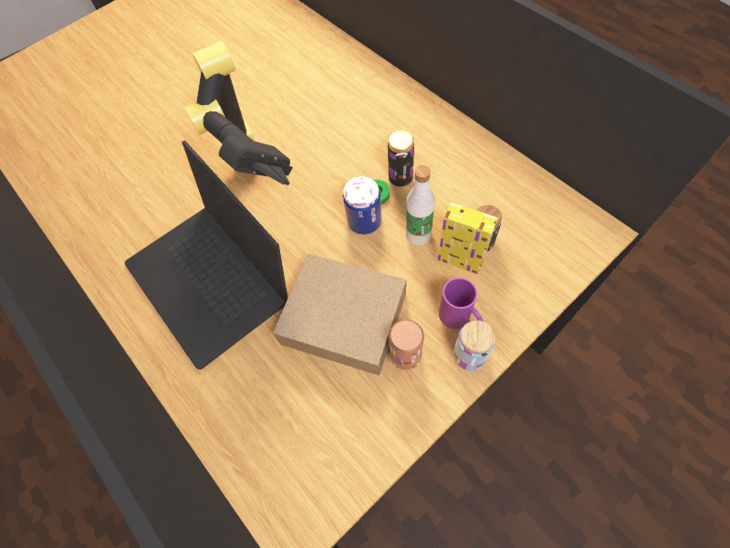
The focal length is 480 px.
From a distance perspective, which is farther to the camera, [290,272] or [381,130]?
[381,130]

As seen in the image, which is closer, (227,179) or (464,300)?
(464,300)

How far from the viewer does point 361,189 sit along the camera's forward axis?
1.04 meters

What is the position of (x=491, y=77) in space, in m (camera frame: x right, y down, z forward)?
(0.301, -0.468, 1.135)

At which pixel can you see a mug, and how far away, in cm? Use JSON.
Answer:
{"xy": [458, 297], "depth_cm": 101.9}

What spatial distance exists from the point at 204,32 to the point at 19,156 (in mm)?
660

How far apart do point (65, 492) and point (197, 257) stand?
1.29 m

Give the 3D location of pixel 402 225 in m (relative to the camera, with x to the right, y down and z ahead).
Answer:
(0.091, -0.117, 1.141)

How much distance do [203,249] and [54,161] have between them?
22.14 inches

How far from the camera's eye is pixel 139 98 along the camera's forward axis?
1.40 metres

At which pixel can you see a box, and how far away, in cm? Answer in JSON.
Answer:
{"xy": [341, 313], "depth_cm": 96.9}

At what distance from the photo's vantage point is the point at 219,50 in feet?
2.84

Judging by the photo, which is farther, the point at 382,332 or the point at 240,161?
the point at 382,332

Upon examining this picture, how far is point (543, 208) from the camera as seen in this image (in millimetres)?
1136

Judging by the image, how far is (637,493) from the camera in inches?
64.95

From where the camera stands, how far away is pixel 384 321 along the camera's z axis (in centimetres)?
95.5

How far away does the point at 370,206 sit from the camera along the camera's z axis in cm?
104.3

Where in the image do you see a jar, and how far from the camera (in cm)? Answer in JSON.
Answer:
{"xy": [401, 158], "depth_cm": 109.2}

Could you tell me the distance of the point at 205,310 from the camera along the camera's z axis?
1.06 metres

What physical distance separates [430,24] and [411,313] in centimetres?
71.9
